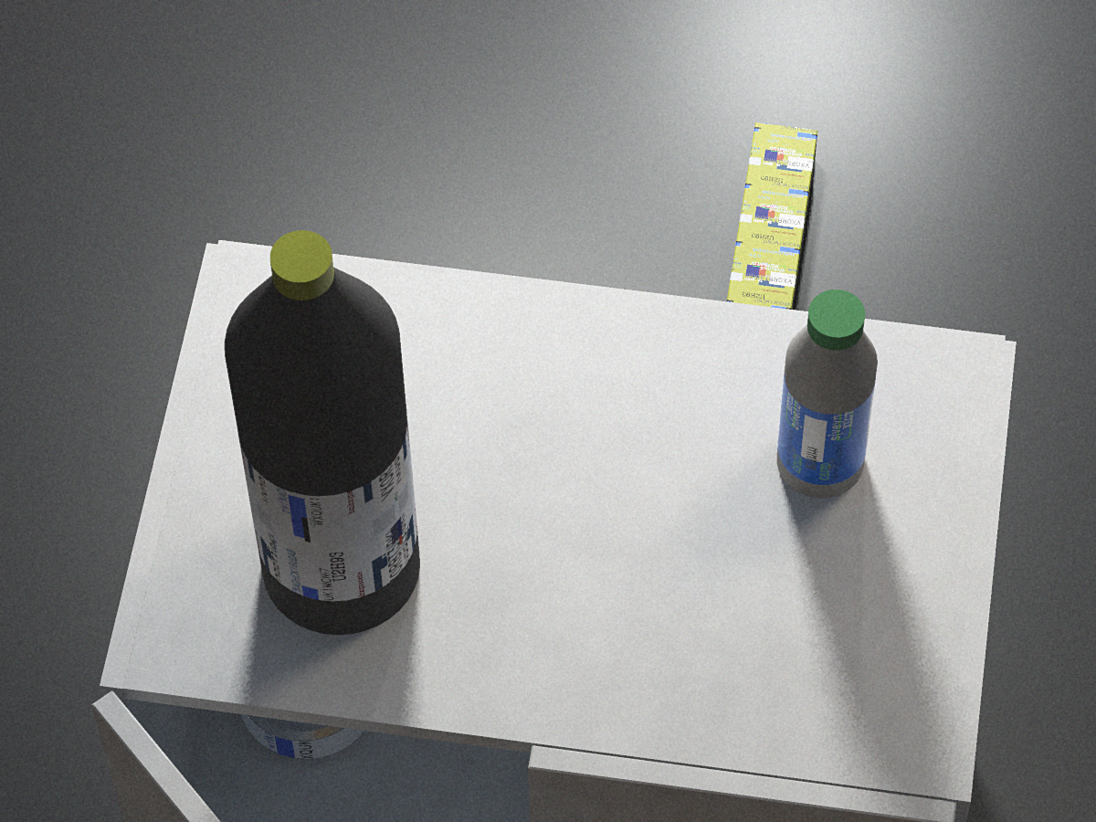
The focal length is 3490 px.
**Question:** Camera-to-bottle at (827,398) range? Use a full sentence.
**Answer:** As far as I can tell, the bottle at (827,398) is 1.87m from the camera.

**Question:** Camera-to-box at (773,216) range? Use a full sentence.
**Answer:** As far as I can tell, the box at (773,216) is 2.58m from the camera.

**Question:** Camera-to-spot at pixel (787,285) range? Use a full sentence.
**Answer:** As far as I can tell, the spot at pixel (787,285) is 2.55m from the camera.

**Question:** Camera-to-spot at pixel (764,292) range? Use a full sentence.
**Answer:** As far as I can tell, the spot at pixel (764,292) is 2.55m from the camera.

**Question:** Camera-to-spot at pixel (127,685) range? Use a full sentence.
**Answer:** As far as I can tell, the spot at pixel (127,685) is 1.90m from the camera.

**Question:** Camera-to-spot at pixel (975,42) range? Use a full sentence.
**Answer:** As far as I can tell, the spot at pixel (975,42) is 2.71m from the camera.

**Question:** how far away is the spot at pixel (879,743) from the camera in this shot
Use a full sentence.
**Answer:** The distance from the camera to the spot at pixel (879,743) is 1.88m.

